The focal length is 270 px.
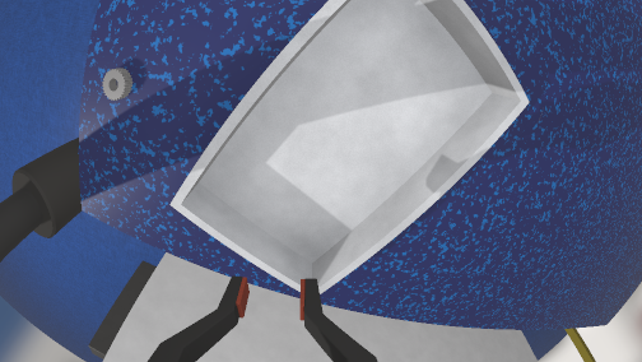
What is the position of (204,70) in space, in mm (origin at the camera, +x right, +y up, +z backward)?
(-75, 72, -152)

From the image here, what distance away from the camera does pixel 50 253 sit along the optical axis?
124.6 centimetres

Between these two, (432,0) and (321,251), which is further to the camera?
(321,251)

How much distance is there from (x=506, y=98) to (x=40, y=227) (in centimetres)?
46.0

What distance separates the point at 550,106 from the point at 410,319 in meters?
0.262

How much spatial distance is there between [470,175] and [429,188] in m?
0.059

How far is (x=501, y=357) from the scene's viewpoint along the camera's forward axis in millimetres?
701

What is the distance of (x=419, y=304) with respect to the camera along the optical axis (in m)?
0.255

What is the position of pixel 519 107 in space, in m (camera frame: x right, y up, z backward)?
(0.127, 0.046, -0.133)

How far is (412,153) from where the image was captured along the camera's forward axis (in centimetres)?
18.0

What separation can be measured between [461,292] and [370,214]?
0.166 meters

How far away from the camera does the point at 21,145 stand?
88.4 centimetres

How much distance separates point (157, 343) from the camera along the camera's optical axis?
0.387 meters

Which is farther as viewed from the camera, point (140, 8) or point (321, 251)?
point (321, 251)

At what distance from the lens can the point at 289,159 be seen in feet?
0.586

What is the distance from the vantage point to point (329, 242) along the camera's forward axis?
209 mm

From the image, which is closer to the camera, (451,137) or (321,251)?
(451,137)
